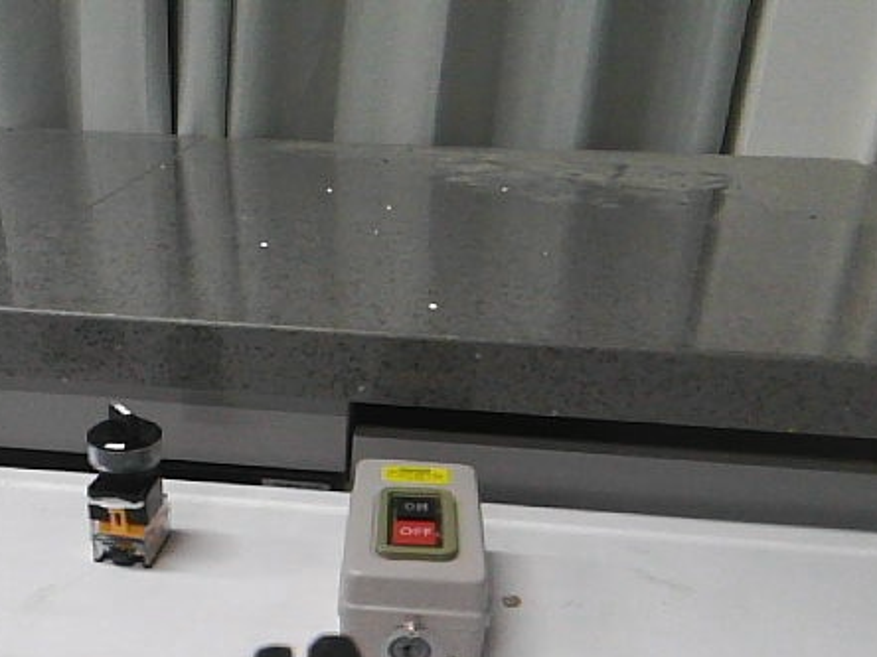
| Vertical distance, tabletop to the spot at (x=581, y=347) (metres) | 0.10 |
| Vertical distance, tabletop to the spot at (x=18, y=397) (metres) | 0.04 |
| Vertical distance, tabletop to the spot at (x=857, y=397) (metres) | 0.08 |
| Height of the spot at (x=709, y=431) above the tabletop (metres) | 0.05 |
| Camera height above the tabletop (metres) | 0.26 |
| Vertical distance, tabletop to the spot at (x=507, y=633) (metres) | 0.00 |
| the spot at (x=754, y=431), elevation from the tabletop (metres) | 0.05 |
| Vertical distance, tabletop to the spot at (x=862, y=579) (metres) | 0.00 |
